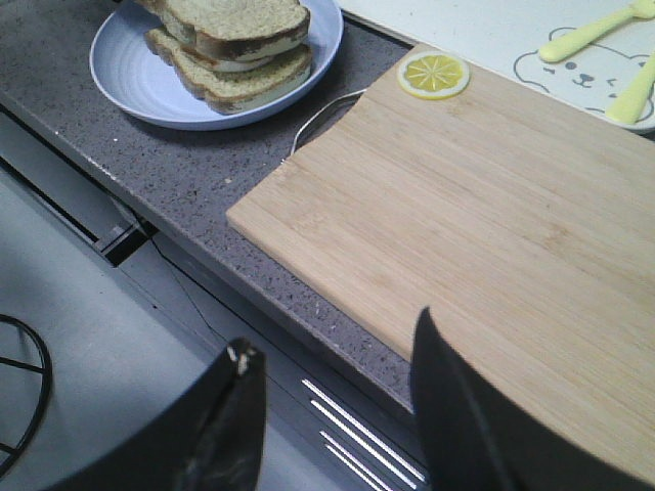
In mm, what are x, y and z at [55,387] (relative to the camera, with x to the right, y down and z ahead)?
(-623, 356, 1179)

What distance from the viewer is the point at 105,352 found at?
121.4 cm

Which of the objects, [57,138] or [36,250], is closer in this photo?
[57,138]

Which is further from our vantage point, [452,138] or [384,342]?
[452,138]

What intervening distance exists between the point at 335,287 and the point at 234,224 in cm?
8.9

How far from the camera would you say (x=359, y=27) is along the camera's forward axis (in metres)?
0.491

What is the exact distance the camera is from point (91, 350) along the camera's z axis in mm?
1219

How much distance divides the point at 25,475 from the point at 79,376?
22.0 cm

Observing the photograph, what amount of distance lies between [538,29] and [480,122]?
151 mm

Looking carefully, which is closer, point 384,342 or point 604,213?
point 384,342

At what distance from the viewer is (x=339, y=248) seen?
1.089 feet

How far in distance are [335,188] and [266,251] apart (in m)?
0.066

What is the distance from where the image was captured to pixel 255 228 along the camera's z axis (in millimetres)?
346

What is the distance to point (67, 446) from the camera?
1.108m

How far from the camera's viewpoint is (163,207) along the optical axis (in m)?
0.383

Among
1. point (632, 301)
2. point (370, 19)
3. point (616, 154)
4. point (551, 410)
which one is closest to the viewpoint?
point (551, 410)

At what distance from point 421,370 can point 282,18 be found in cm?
37.0

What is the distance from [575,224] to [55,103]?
0.441m

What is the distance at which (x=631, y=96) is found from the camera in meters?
0.400

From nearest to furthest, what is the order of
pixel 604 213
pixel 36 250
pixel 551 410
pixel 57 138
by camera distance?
1. pixel 551 410
2. pixel 604 213
3. pixel 57 138
4. pixel 36 250

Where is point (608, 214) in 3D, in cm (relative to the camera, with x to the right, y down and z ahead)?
(18.5, -1.3, 33.0)

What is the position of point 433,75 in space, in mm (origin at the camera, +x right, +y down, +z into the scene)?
(89, -129, 413)

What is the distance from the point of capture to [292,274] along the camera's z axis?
0.340 m
